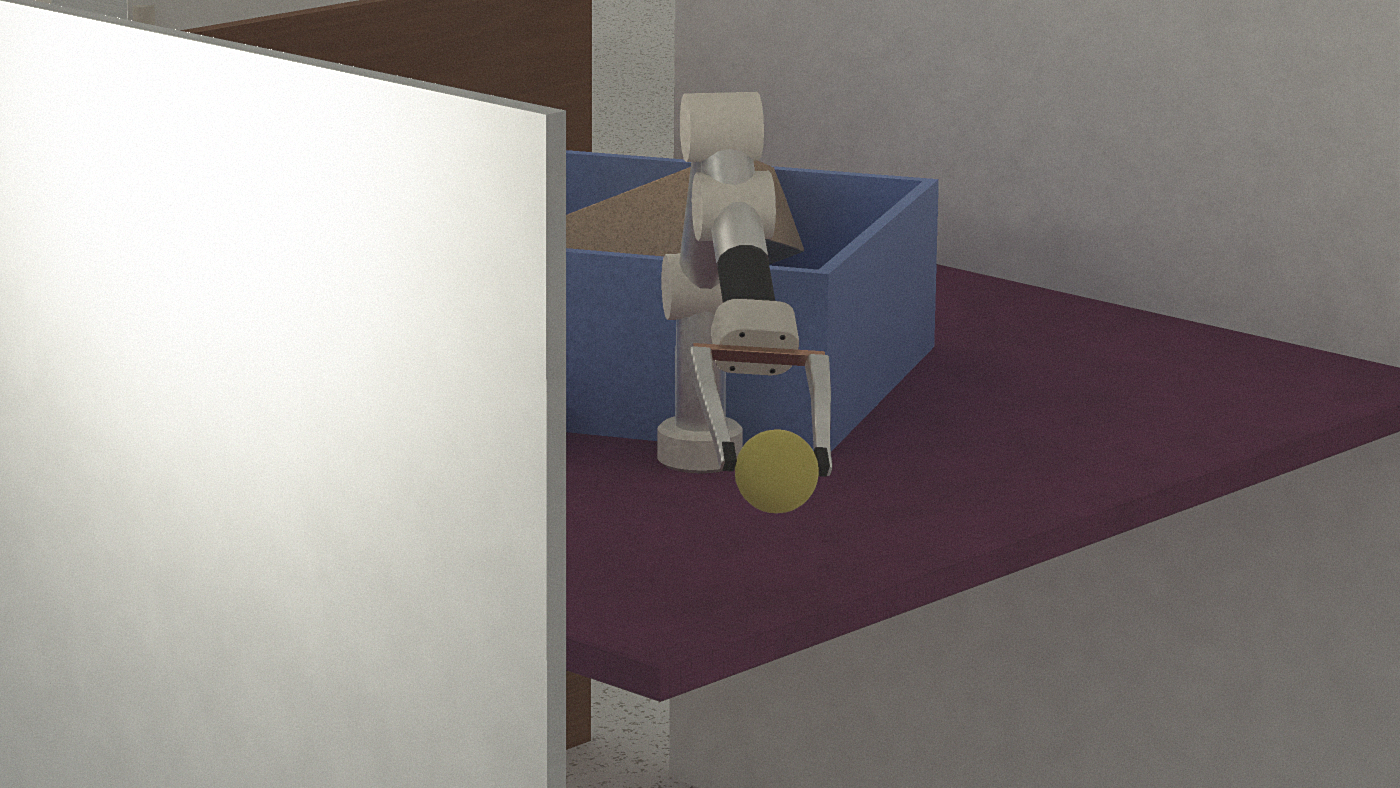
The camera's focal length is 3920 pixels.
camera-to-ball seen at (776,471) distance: 10.1 ft
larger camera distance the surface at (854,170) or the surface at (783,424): The surface at (854,170)
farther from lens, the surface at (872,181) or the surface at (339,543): The surface at (872,181)
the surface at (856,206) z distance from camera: 12.6 ft
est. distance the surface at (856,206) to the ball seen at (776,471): 2.7 ft
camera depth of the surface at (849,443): 11.7 ft
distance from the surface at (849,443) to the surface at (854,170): 2.5 ft
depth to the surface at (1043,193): 13.4 ft
